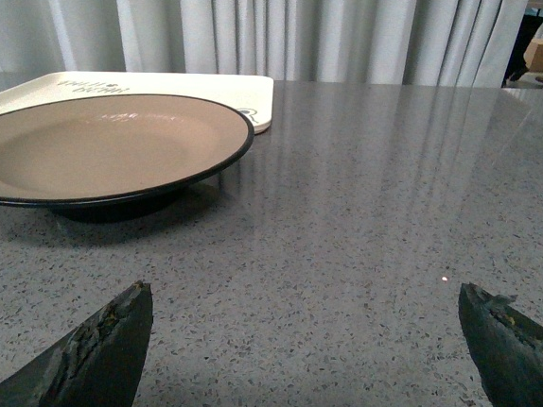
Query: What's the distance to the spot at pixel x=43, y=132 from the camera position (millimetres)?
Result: 325mm
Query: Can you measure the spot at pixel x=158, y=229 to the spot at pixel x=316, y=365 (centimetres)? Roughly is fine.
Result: 15cm
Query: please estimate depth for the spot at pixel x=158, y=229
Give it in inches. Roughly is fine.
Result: 10in
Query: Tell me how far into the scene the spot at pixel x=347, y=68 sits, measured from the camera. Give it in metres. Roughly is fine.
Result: 0.71m
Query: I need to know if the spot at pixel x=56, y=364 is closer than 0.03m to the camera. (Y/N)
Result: N
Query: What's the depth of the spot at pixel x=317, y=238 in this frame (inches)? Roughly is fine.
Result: 10in
